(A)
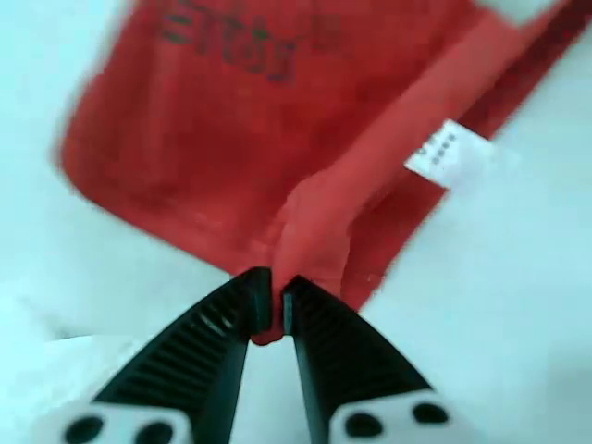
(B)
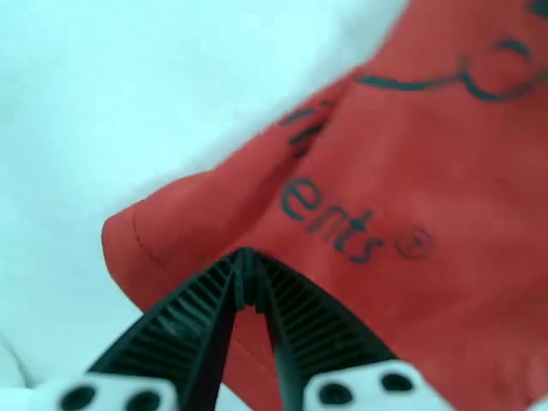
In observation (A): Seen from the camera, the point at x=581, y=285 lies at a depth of 15.8 cm.
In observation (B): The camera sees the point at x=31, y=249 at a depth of 16.0 cm.
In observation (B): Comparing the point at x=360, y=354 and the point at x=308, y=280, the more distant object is the point at x=308, y=280.
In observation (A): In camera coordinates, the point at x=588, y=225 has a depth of 14.9 cm.
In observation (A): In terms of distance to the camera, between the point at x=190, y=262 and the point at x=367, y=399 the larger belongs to the point at x=190, y=262.
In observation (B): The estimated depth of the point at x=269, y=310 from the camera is 10.7 cm.
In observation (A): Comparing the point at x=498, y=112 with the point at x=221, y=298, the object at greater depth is the point at x=498, y=112.
